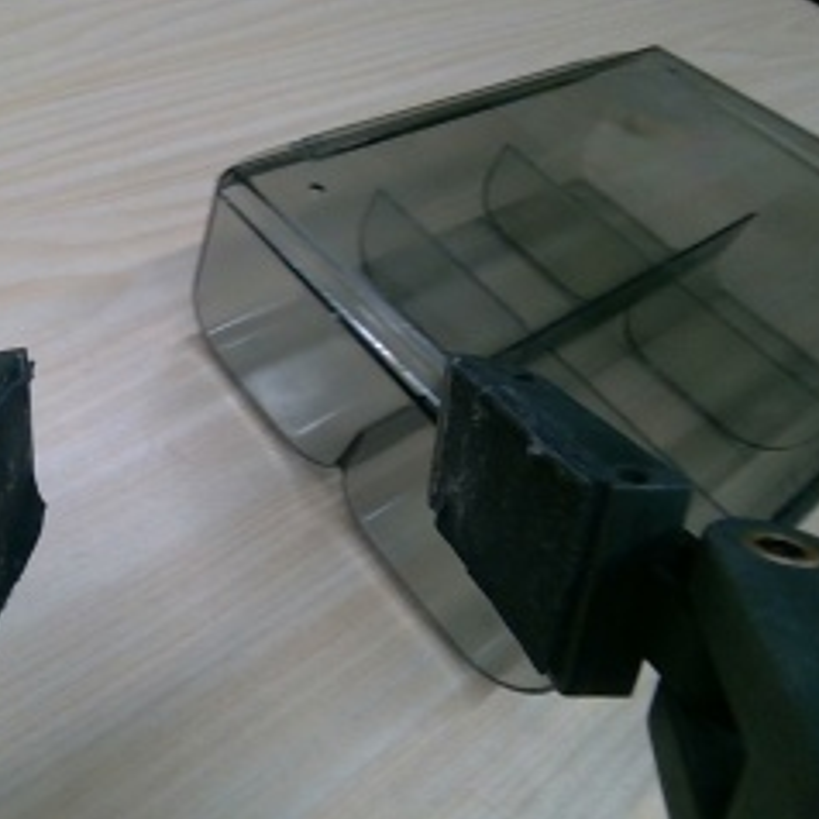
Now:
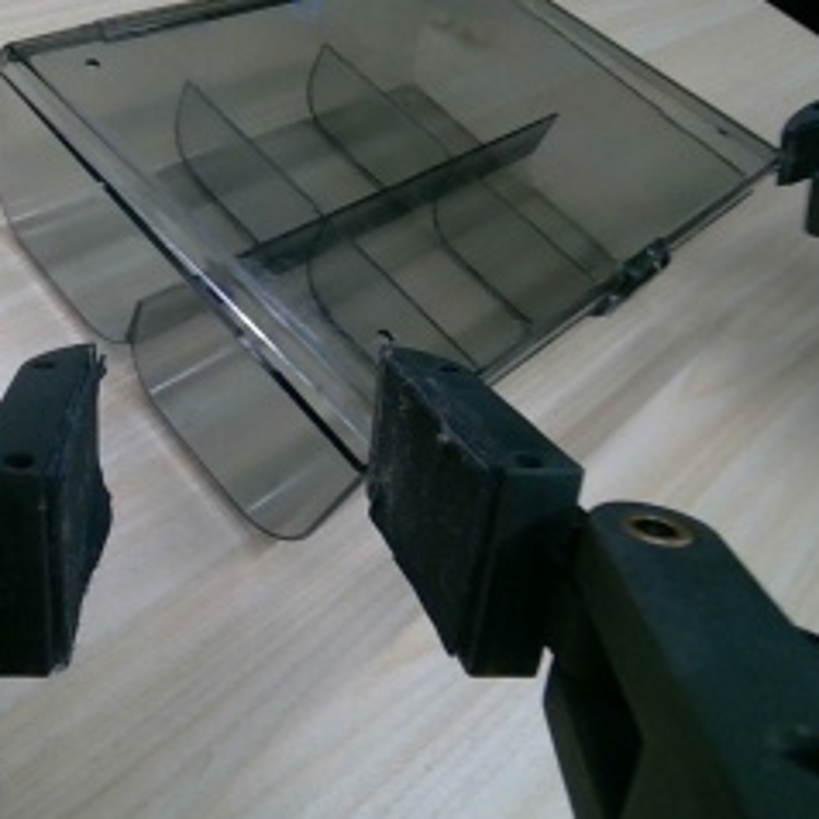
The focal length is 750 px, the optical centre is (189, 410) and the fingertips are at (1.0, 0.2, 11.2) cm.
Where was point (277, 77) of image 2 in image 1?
[457, 177]
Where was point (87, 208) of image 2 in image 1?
[288, 314]
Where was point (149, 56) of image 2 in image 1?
[351, 169]
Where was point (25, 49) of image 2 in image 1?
[246, 171]
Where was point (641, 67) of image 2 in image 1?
out of view
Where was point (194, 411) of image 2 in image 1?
[401, 536]
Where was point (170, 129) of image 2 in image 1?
[356, 229]
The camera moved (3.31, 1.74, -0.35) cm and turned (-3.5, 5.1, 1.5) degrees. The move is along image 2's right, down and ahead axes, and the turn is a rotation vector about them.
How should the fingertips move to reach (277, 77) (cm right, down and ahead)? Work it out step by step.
Same point in image 1: (457, 177)
Lens distortion: small
Without the rotation = (457, 177) rotated by (3.5, -5.1, -1.5) degrees = (382, 127)
Parallax in x = 382 - 277 = 105 px
Pixels from centre = 382 - 189 = 193 px
Depth = (focal length · move right - pixels from centre · move ahead) / parallax = (750 · 3.31 - 193 · (-0.35)) / 105 = (2482.5 - (-67.55)) / 105 = 2550.05 / 105 = 24.3 cm
Right of the camera = (x - centre x) · depth / focal length = (277 - 189) · 24.3 / 750 = 2.9 cm
Down from the camera = (y - centre y) · depth / focal length = (77 - 410) · 24.3 / 750 = -10.8 cm
From the fingertips = (right, down, depth) - fingertips = (2.9, -10.8, 24.3) - (1.0, 0.2, 11.2) = (1.9, -11.0, 13.1) cm
Between the fingers? no
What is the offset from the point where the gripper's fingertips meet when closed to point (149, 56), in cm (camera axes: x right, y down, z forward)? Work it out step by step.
Same point in image 1: (351, 169)
Lens distortion: small
Without the rotation = (351, 169) rotated by (3.5, -5.1, -1.5) degrees = (278, 118)
Parallax in x = 278 - 149 = 129 px
Pixels from centre = 278 - 189 = 89 px
Depth = (focal length · move right - pixels from centre · move ahead) / parallax = (750 · 3.31 - 89 · (-0.35)) / 129 = (2482.5 - (-31.15)) / 129 = 2513.65 / 129 = 19.5 cm
Right of the camera = (x - centre x) · depth / focal length = (149 - 189) · 19.5 / 750 = -1.0 cm
Down from the camera = (y - centre y) · depth / focal length = (56 - 410) · 19.5 / 750 = -9.2 cm
From the fingertips = (right, down, depth) - fingertips = (-1.0, -9.2, 19.5) - (1.0, 0.2, 11.2) = (-2.0, -9.4, 8.3) cm
Between the fingers? no
